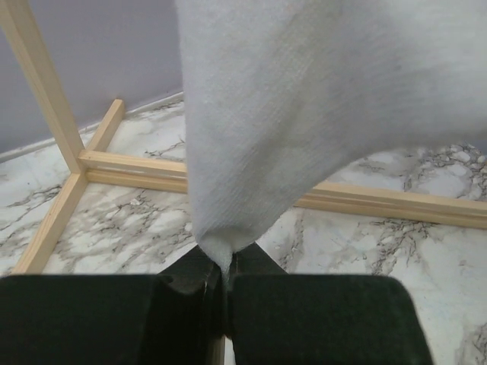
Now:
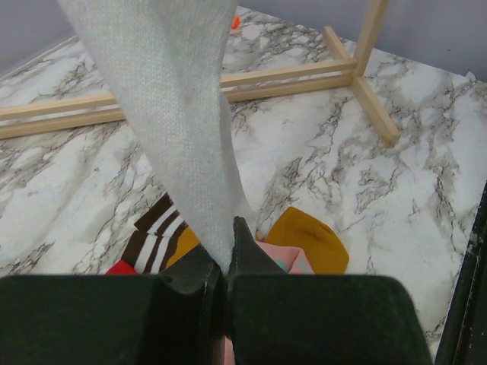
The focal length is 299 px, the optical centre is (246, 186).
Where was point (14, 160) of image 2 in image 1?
[152, 220]
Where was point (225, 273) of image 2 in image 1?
on the gripper
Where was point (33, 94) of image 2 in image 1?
[175, 139]
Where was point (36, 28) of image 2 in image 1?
hidden
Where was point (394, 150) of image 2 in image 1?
out of view
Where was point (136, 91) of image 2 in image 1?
moved
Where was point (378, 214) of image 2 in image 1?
out of view
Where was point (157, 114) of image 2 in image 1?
moved
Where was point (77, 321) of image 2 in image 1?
on the gripper
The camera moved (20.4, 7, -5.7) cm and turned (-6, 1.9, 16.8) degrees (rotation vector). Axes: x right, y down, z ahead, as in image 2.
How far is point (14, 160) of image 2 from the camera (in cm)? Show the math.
In image 1: (152, 220)
Lens distortion: small
Corrected for the turn = (152, 220) rotated by (6, -1.9, -16.8) degrees = (152, 216)
Parallax in x = 152 - 14 = 138 px
Pixels from centre = 152 - 246 = -94 px
Depth = (focal length · move right - pixels from centre · move ahead) / parallax = (299 · 20.4 - (-94) · (-5.7)) / 138 = (6099.6 - 535.8) / 138 = 5563.8 / 138 = 40.3 cm
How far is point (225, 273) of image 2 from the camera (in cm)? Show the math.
In image 1: it moves with the camera, so can't triangulate
Estimated depth ≈ 8.3 cm
